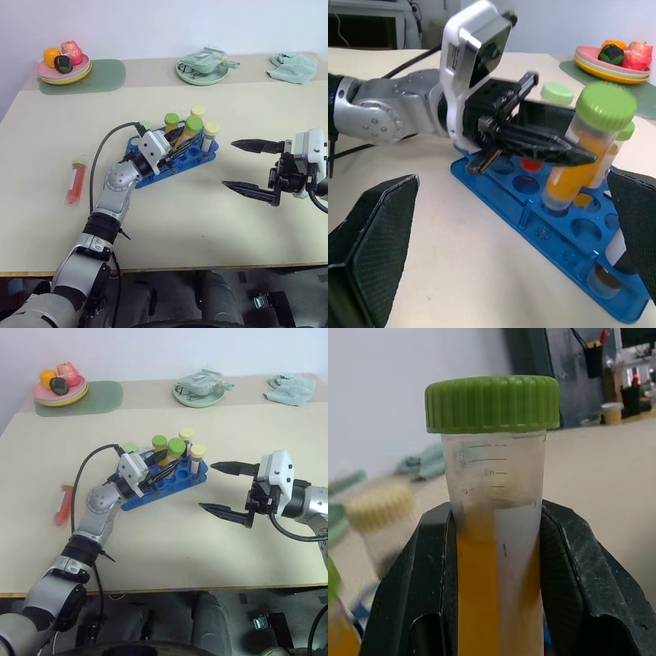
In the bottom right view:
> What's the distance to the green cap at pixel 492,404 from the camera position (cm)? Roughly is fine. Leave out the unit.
7
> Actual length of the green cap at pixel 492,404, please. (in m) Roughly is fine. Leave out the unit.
0.03
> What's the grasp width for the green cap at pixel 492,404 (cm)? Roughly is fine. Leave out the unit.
1
